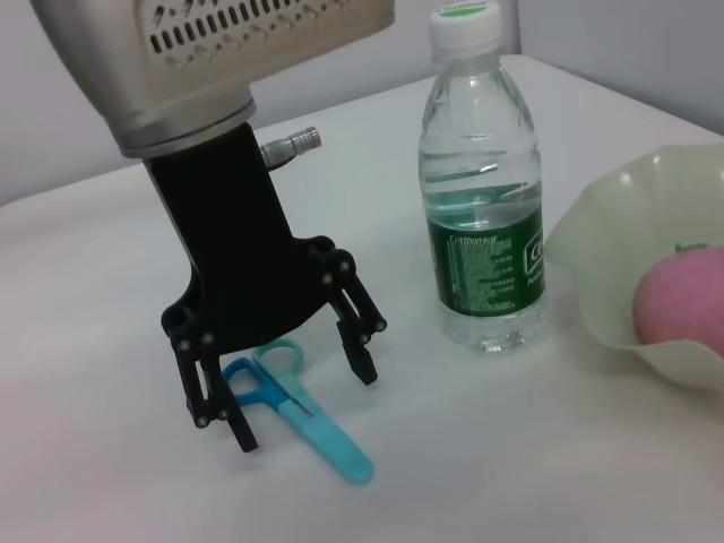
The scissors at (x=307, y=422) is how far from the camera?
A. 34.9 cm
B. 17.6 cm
A
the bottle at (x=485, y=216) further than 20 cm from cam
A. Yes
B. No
A
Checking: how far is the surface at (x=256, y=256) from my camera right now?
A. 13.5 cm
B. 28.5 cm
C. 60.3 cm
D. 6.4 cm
B
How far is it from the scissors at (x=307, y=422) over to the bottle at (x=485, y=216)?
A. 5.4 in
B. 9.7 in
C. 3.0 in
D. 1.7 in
A
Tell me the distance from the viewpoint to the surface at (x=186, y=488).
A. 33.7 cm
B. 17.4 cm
A
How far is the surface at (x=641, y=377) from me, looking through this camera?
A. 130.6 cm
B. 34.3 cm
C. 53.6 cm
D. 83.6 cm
B
